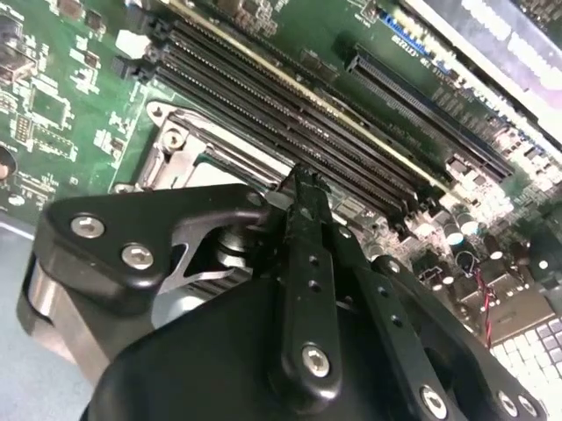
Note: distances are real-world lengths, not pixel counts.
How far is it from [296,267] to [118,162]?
0.14 meters

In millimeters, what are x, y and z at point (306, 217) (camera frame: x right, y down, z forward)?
(9, 3, 117)

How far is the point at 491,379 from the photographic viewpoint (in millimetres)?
81

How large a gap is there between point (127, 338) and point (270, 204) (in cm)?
6.4

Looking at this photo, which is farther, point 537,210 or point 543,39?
point 537,210

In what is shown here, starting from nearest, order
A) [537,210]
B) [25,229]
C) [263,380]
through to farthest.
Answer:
[263,380], [537,210], [25,229]

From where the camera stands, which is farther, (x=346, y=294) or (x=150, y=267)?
(x=346, y=294)

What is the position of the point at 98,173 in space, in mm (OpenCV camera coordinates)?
(-97, -19, 185)

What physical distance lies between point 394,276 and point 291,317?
5.2 cm

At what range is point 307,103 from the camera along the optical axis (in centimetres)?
14.8

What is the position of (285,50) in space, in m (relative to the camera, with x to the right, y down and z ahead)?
(0.003, -0.063, 0.138)

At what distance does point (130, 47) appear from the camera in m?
0.13

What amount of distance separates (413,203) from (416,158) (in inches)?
0.89

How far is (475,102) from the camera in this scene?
144 millimetres

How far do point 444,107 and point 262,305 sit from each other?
0.391 ft

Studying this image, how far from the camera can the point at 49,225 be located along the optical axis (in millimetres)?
66

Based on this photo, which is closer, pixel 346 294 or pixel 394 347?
pixel 394 347

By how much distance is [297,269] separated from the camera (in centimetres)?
8.4

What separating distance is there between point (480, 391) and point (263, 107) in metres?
0.12

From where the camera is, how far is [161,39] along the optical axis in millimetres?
132

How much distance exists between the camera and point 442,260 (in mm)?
201

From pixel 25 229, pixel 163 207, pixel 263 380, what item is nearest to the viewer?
pixel 263 380

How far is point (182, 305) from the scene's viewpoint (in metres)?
0.23
